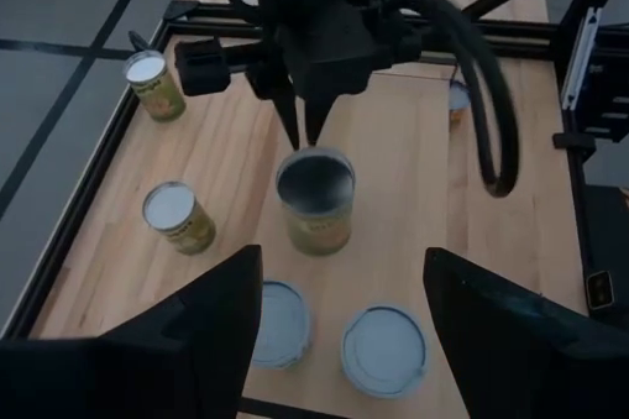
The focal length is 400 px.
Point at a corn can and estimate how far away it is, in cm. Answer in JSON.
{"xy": [316, 182], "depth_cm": 34.1}
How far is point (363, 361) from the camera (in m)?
0.288
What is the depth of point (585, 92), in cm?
66.5
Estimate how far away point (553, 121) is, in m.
0.644
